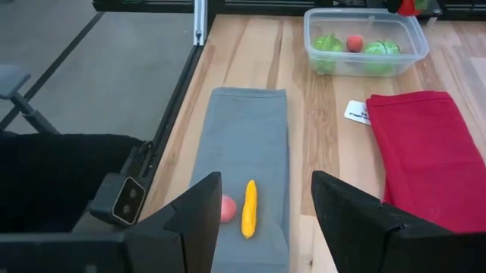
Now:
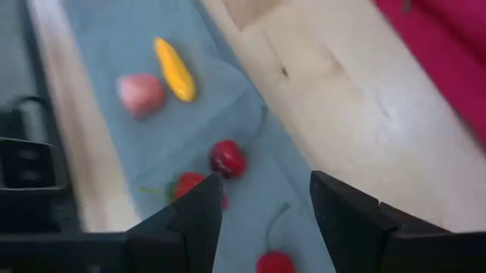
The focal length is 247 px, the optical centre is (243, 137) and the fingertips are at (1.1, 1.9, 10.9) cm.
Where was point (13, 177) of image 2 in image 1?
[119, 207]
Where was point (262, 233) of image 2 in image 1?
out of view
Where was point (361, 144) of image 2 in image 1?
out of view
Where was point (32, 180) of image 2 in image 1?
[124, 213]
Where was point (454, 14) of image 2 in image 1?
out of view
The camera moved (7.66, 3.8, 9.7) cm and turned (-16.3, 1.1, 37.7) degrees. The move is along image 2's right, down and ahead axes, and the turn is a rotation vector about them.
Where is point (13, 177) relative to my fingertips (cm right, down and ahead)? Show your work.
Same point in image 1: (119, 207)
Lens distortion: small
Corrected for the turn = (119, 207) rotated by (16.3, -1.1, -37.7) degrees = (166, 198)
Shift in x = 166 - 13 = 153 px
Pixels from centre = 166 - 243 = -77 px
Depth = (focal length · move right - pixels from centre · move ahead) / shift = (247 · 7.66 - (-77) · 9.7) / 153 = (1892.02 - (-746.9)) / 153 = 2638.92 / 153 = 17.2 cm
Right of the camera ≈ -16.3 cm
Down from the camera ≈ 2.8 cm
From the fingertips = (right, down, depth) - fingertips = (-16.3, 2.8, 17.2) - (1.1, 1.9, 10.9) = (-17.4, 0.9, 6.3) cm
Between the fingers? no
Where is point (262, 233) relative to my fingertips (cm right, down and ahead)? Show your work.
Same point in image 1: out of view, so can't triangulate
Estimated depth ≈ 14.7 cm
Right of the camera = (x - centre x) · depth / focal length = (262 - 243) · 14.7 / 247 = 1.1 cm
Down from the camera = (y - centre y) · depth / focal length = (233 - 137) · 14.7 / 247 = 5.7 cm
From the fingertips = (right, down, depth) - fingertips = (1.1, 5.7, 14.7) - (1.1, 1.9, 10.9) = (0.0, 3.8, 3.8) cm
Between the fingers? no
